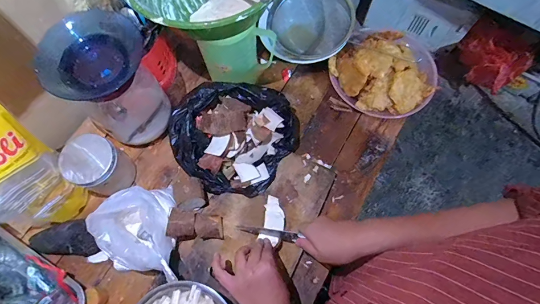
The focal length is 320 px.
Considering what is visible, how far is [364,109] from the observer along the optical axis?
0.639m

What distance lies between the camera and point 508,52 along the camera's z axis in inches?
56.80

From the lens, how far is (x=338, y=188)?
0.623 meters

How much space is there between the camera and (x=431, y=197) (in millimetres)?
1445

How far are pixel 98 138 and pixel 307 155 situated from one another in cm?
37.9

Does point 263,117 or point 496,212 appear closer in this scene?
point 496,212

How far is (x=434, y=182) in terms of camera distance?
1472mm

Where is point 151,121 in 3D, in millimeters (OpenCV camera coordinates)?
(-237, -61, 645)

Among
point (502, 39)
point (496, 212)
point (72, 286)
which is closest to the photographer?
point (496, 212)

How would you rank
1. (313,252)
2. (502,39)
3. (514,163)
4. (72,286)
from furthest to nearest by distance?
1. (514,163)
2. (502,39)
3. (72,286)
4. (313,252)

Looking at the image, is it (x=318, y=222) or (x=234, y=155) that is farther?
(x=234, y=155)

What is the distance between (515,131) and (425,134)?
1.479 feet

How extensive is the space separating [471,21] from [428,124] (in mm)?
487

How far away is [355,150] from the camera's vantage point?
0.655 m

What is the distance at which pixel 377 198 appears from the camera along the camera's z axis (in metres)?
1.420

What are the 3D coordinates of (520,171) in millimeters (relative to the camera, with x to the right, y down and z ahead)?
(1205, 92, 1545)

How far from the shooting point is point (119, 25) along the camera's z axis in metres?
0.503

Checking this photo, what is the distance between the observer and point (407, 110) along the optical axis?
2.118ft

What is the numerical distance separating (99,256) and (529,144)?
1.878 metres

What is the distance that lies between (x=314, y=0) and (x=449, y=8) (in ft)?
3.522

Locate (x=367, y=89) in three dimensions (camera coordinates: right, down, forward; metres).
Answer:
(0.195, -0.126, 0.645)

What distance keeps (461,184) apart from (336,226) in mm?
1280

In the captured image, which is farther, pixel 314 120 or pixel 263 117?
pixel 314 120
